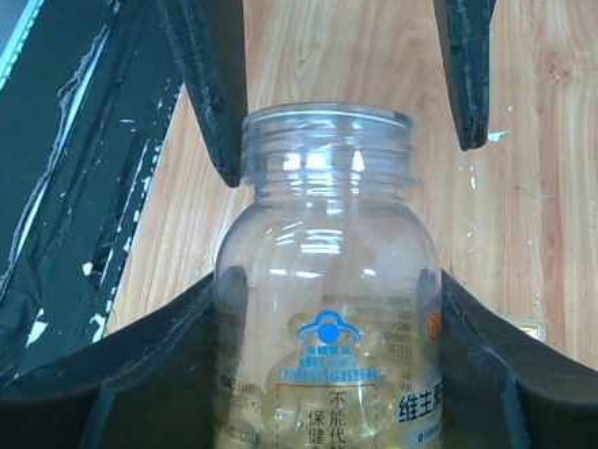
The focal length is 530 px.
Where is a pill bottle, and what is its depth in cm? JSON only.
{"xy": [326, 397], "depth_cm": 9.2}
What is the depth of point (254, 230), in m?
0.105
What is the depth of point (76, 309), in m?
0.307
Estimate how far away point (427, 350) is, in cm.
10.2
